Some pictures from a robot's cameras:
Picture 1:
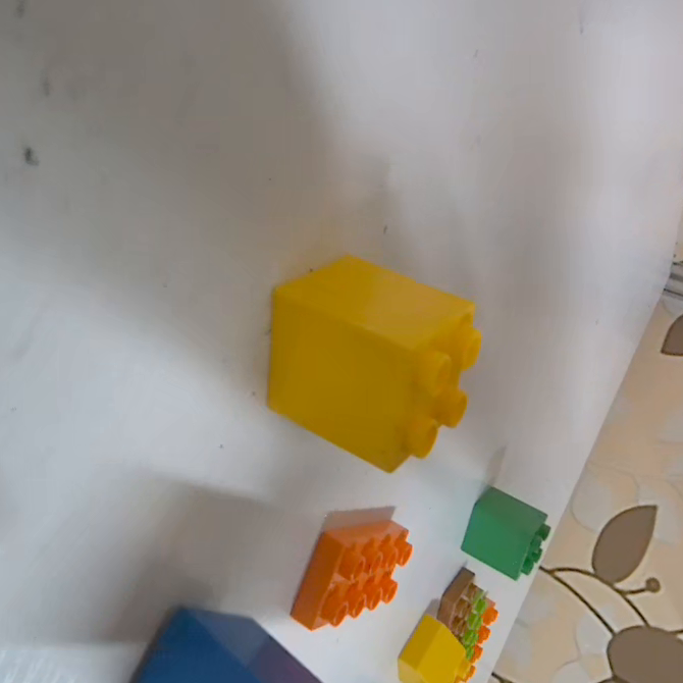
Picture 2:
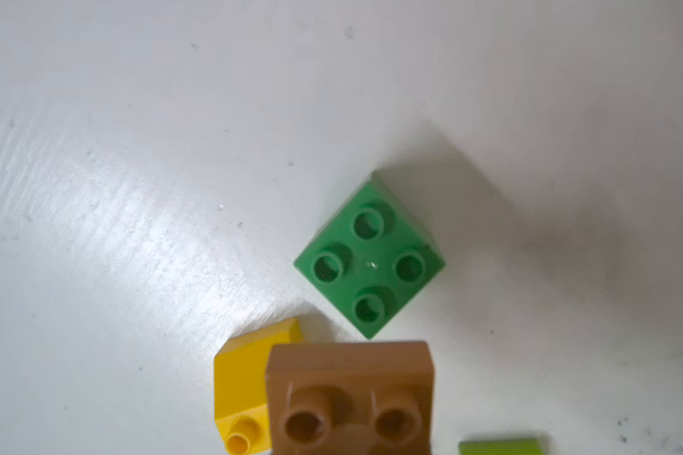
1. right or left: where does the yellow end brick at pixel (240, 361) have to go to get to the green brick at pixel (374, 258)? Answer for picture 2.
Right.
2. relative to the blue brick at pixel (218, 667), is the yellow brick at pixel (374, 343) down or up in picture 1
Up.
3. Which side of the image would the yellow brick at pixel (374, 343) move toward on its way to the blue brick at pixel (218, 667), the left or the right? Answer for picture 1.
Left.
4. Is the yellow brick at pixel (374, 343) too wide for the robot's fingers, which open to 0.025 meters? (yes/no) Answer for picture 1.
Yes.
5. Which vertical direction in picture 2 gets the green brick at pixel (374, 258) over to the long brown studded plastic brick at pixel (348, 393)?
Down.
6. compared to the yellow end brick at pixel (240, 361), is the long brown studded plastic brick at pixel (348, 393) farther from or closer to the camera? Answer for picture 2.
Closer.
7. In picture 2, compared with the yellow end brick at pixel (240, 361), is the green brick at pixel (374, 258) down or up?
Up.
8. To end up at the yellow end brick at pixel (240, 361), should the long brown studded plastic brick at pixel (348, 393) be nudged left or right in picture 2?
Left.
